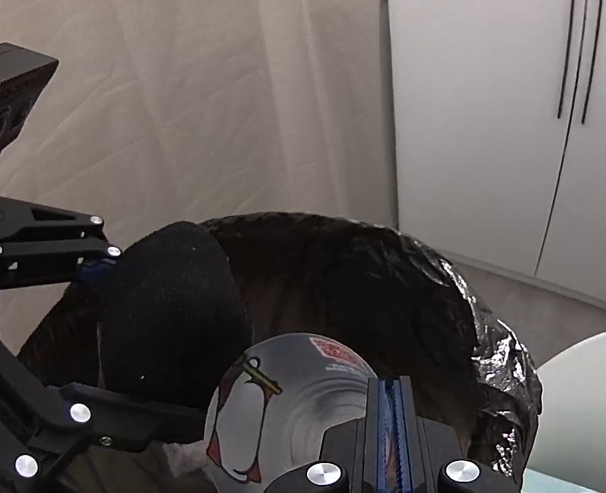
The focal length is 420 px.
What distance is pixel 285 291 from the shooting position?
24.6 cm

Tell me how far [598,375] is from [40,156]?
2.079 ft

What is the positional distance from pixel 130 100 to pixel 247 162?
0.27m

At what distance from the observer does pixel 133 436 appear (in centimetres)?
11.9

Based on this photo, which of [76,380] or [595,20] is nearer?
[76,380]

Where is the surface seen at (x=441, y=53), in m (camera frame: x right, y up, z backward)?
(0.336, 0.509, -0.962)

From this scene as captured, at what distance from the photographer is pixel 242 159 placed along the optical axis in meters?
0.74

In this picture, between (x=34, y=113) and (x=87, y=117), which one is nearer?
(x=34, y=113)

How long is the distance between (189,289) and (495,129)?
106.7cm

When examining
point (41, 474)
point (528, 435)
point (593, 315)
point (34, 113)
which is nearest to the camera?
point (41, 474)

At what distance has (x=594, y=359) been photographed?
0.26 meters

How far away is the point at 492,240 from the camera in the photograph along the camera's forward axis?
1237 mm

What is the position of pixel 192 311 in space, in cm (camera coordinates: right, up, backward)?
(-3.9, -2.1, -14.1)

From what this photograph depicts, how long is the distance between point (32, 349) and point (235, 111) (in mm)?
578

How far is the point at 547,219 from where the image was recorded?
1.06 metres

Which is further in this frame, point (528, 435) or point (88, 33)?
point (88, 33)

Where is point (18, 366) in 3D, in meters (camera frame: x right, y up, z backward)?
(-0.099, -0.036, -0.114)

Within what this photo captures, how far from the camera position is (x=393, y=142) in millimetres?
1255

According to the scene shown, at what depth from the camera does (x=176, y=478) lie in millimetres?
248

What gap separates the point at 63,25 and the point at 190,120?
265 mm

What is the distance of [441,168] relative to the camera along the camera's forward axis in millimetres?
1191

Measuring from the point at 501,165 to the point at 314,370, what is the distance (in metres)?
1.10

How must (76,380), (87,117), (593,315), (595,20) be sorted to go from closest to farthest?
(76,380)
(87,117)
(595,20)
(593,315)
